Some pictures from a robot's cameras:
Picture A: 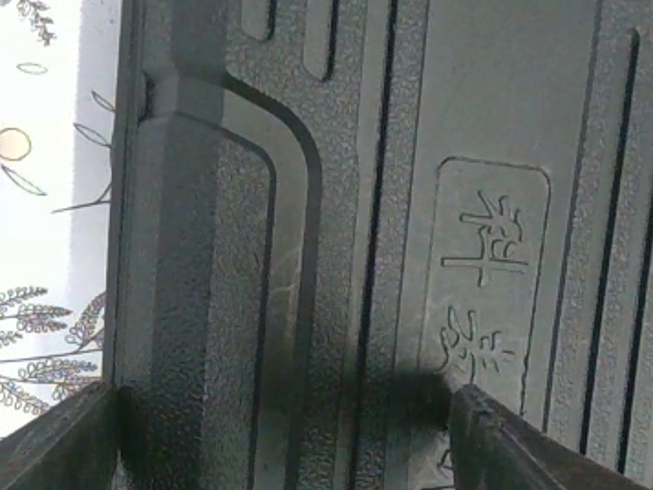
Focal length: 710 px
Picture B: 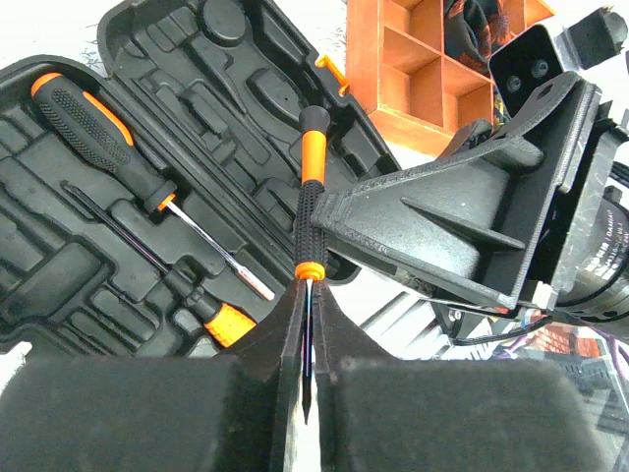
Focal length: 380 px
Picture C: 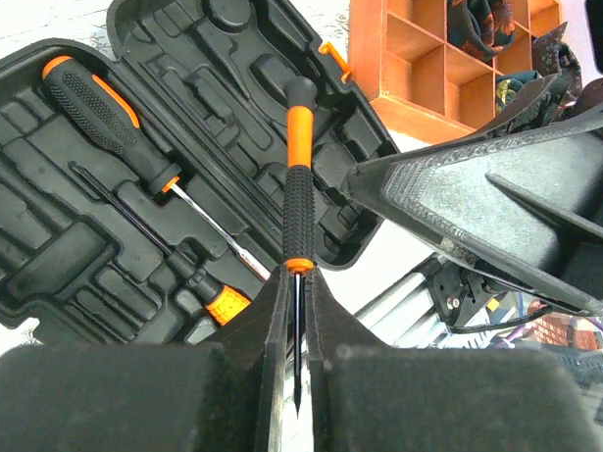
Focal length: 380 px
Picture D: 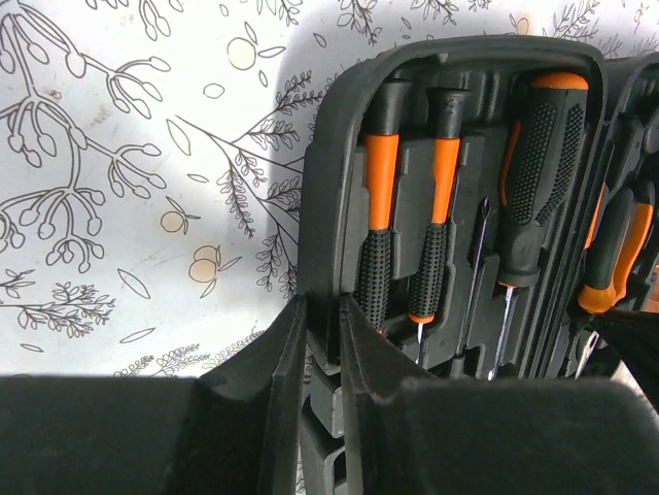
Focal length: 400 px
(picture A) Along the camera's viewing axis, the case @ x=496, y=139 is 14.9 cm out.
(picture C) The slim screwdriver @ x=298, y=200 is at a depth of 14.9 cm.
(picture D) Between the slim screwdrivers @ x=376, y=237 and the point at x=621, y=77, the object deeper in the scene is the point at x=621, y=77.
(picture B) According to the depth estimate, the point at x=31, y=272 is 21.4 cm from the camera.
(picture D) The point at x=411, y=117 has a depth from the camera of 13.8 cm.
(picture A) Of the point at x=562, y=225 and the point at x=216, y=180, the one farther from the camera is the point at x=562, y=225.
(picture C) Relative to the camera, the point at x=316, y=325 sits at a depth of 9.0 cm.
